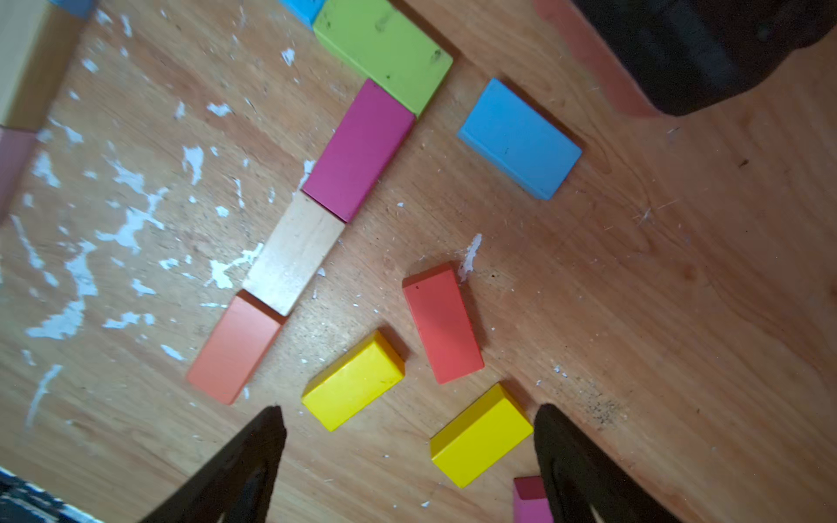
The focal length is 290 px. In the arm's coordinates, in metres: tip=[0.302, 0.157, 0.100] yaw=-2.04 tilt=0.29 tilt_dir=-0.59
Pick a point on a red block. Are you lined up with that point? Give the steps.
Red block: pixel (431, 291)
Where the gripper would land: (407, 317)
Error right in the picture ≈ 0.013 m
Error up in the picture ≈ 0.020 m
Picture right, in the arm's axes = (cos(yaw), sin(yaw)) = (cos(-2.04), sin(-2.04)) = (-0.452, -0.892)
Picture up, in the arm's axes = (-sin(yaw), cos(yaw)) = (0.892, -0.452)
Move = error right * picture right + error up * picture up = 0.013 * (-0.452, -0.892) + 0.020 * (0.892, -0.452) = (0.012, -0.021) m
Target = tip + move = (0.302, 0.157) + (0.012, -0.021) = (0.314, 0.136) m
Length of the move = sqrt(0.012^2 + (-0.021)^2) = 0.024 m
Lined up (within 0.02 m)? 0.024 >= 0.02, so no
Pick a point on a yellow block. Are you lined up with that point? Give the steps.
Yellow block: pixel (486, 431)
Where the gripper would land: (407, 317)
Error right in the picture ≈ 0.049 m
Error up in the picture ≈ -0.065 m
Picture right, in the arm's axes = (cos(yaw), sin(yaw)) = (cos(-2.04), sin(-2.04)) = (-0.452, -0.892)
Picture up, in the arm's axes = (-sin(yaw), cos(yaw)) = (0.892, -0.452)
Move = error right * picture right + error up * picture up = 0.049 * (-0.452, -0.892) + (-0.065) * (0.892, -0.452) = (-0.080, -0.014) m
Target = tip + move = (0.302, 0.157) + (-0.080, -0.014) = (0.222, 0.143) m
Length of the move = sqrt((-0.080)^2 + (-0.014)^2) = 0.081 m
Lined up (within 0.02 m)? 0.081 >= 0.02, so no
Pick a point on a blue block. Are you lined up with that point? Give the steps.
Blue block: pixel (507, 131)
Where the gripper would land: (407, 317)
Error right in the picture ≈ 0.050 m
Error up in the picture ≈ 0.098 m
Picture right, in the arm's axes = (cos(yaw), sin(yaw)) = (cos(-2.04), sin(-2.04)) = (-0.452, -0.892)
Picture up, in the arm's axes = (-sin(yaw), cos(yaw)) = (0.892, -0.452)
Move = error right * picture right + error up * picture up = 0.050 * (-0.452, -0.892) + 0.098 * (0.892, -0.452) = (0.065, -0.089) m
Target = tip + move = (0.302, 0.157) + (0.065, -0.089) = (0.367, 0.068) m
Length of the move = sqrt(0.065^2 + (-0.089)^2) = 0.110 m
Lined up (within 0.02 m)? 0.110 >= 0.02, so no
